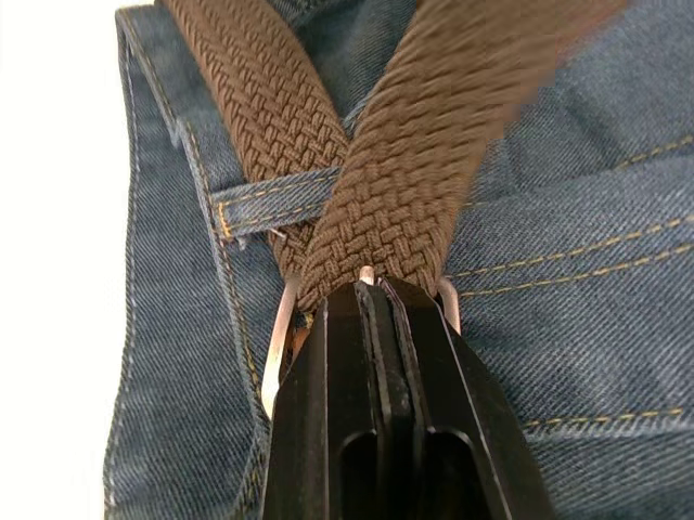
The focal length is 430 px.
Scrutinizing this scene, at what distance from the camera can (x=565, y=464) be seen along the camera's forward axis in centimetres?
8.4

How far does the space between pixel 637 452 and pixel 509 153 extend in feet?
0.26

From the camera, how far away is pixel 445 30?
94 mm

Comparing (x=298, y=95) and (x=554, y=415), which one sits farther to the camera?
(x=298, y=95)

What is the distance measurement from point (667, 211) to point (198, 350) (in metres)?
0.12

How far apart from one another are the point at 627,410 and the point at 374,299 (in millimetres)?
56

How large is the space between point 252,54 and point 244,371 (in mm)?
92

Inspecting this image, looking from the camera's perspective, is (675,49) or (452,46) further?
(675,49)

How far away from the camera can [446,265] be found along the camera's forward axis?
0.352 feet

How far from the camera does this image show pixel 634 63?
0.401 feet

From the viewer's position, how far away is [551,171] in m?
0.12

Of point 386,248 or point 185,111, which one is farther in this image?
point 185,111

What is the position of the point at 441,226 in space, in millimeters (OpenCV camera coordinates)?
(22, -7, 97)

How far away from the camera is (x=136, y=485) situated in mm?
98

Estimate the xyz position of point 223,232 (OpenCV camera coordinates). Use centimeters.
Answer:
(-3.4, -0.6, 11.7)

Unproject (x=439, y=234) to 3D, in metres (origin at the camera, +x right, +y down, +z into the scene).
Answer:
(0.021, -0.005, 0.096)

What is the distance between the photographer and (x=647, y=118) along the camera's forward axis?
0.11 meters

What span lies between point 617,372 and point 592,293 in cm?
1.8

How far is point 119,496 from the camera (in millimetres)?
98

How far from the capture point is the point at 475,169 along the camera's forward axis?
102 millimetres

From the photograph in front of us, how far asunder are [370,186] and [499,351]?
1.87 inches
